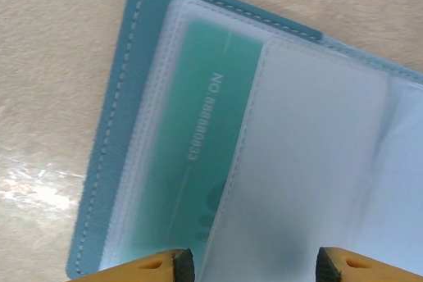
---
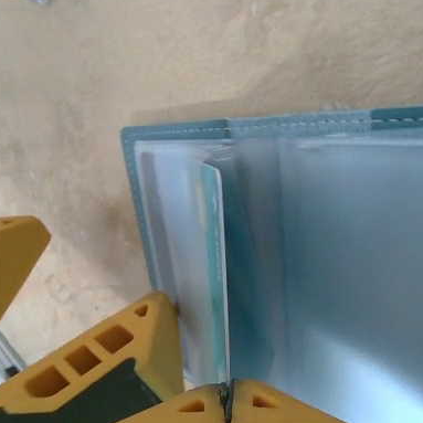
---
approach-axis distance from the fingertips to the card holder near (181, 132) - 3.0 inches.
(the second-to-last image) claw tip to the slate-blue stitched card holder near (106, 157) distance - 2.2 inches.
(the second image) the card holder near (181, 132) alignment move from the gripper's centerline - 0.7 inches left / 1.6 inches up.
